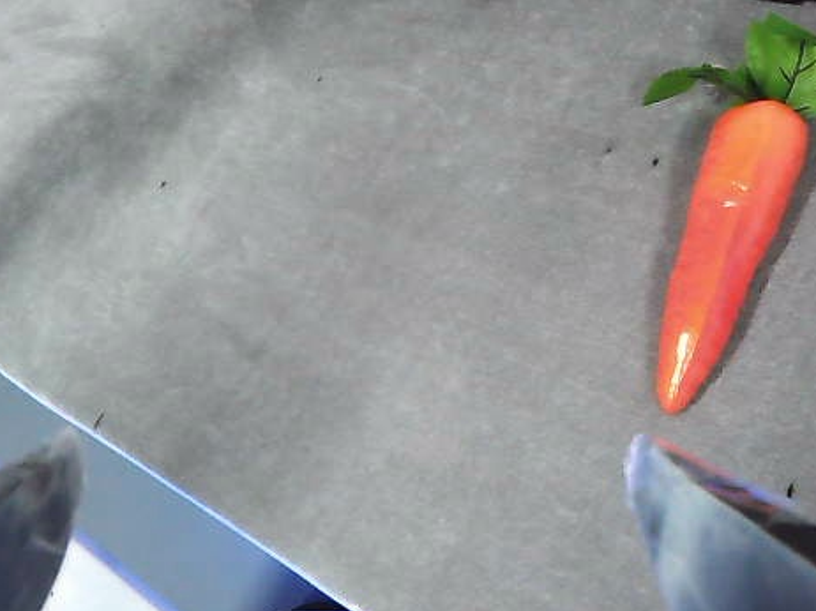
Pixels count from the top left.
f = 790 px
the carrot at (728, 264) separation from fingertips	9.9 in
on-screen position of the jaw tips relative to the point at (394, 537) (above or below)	above
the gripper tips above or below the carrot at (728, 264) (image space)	below
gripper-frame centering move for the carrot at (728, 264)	6.0 in right / 1.2 in down
